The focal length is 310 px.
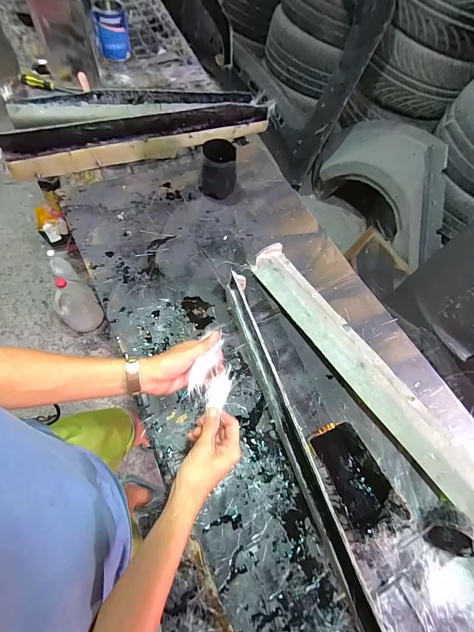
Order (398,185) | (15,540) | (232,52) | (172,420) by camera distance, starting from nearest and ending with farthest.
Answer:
(15,540) → (172,420) → (398,185) → (232,52)

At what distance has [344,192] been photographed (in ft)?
6.419

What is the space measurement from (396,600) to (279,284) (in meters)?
0.657

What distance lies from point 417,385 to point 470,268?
578mm

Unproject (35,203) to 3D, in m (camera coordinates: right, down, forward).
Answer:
(-1.116, -0.616, 1.719)

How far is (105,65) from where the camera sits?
1152mm

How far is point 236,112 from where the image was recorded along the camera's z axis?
0.996 m

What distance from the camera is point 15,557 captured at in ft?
0.783

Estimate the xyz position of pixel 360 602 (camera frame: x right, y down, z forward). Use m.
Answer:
(0.184, 0.429, 0.434)

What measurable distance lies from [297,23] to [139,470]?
7.935 ft

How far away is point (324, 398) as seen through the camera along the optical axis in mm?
686

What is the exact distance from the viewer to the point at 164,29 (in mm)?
1310

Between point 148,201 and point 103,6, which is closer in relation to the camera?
point 148,201

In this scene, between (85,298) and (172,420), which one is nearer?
(172,420)

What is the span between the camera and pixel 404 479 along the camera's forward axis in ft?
2.020

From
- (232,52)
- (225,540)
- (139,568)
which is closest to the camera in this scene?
(139,568)

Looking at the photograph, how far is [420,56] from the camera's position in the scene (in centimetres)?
143.0

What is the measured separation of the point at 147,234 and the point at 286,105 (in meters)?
1.498

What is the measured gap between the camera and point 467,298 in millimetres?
1054

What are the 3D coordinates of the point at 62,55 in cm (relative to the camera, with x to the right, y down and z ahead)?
(-60.0, -89.0, 110.0)

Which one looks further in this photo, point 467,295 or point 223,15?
point 223,15

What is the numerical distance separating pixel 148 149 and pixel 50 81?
444mm

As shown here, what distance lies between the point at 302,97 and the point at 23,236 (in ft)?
5.976
